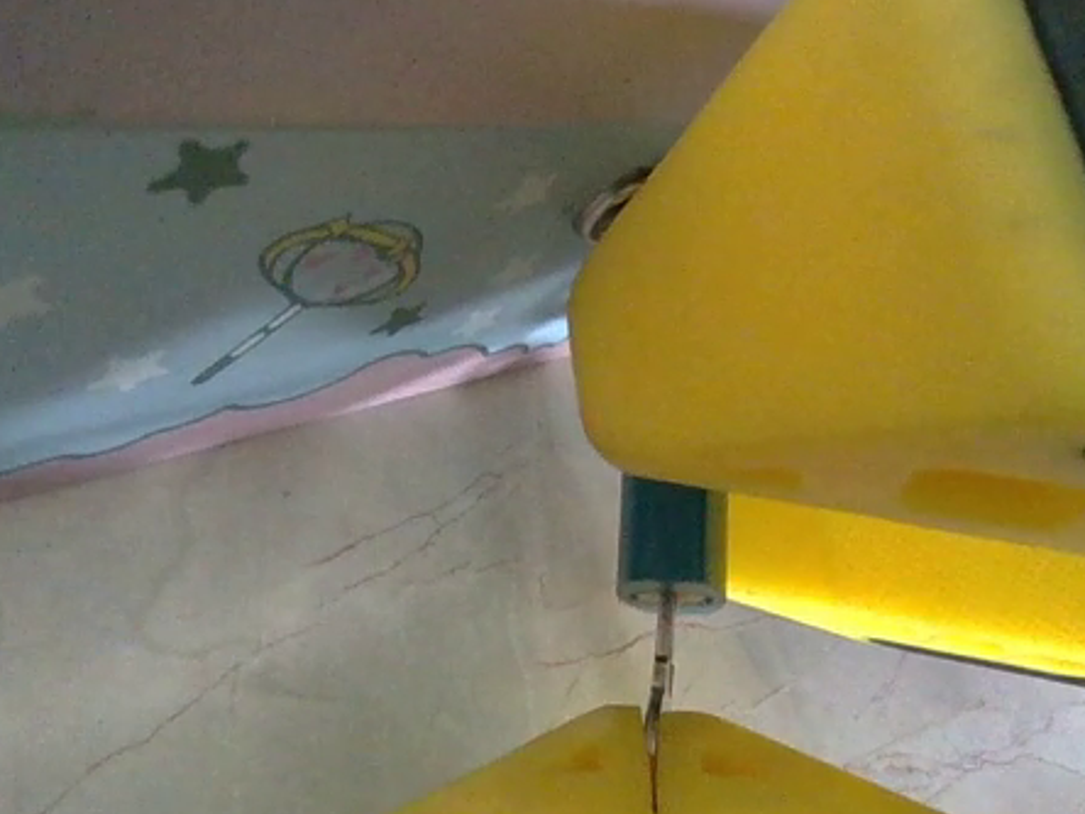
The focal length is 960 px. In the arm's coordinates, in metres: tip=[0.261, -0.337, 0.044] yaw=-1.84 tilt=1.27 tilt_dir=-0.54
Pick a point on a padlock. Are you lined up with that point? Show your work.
Padlock: at (670, 543)
Going straight down, the gripper lands at: (656, 767)
Offset right in the image ≈ -0.007 m
Offset up in the image ≈ 0.017 m
Image right, in the arm's axes = (cos(yaw), sin(yaw)) = (cos(-1.84), sin(-1.84)) = (-0.266, -0.964)
Image up, in the arm's axes = (-sin(yaw), cos(yaw)) = (0.964, -0.266)
Move = offset right × image right + offset up × image up = -0.007 × (-0.266, -0.964) + 0.017 × (0.964, -0.266) = (0.018, 0.002) m
Target = tip + move = (0.261, -0.337) + (0.018, 0.002) = (0.279, -0.335) m
Length of the move = √(0.018² + 0.002²) = 0.018 m
Lined up (within 0.02 m)? 0.018 < 0.02, so yes
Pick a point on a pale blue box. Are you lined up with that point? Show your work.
Pale blue box: at (174, 304)
Going straight down, the gripper lands at: (656, 767)
Offset right in the image ≈ -0.055 m
Offset up in the image ≈ 0.020 m
Image right, in the arm's axes = (cos(yaw), sin(yaw)) = (cos(-1.84), sin(-1.84)) = (-0.266, -0.964)
Image up, in the arm's axes = (-sin(yaw), cos(yaw)) = (0.964, -0.266)
Move = offset right × image right + offset up × image up = -0.055 × (-0.266, -0.964) + 0.020 × (0.964, -0.266) = (0.034, 0.048) m
Target = tip + move = (0.261, -0.337) + (0.034, 0.048) = (0.295, -0.289) m
Length of the move = √(0.034² + 0.048²) = 0.059 m
Lined up (within 0.02 m)? 0.059 ≥ 0.02, so no
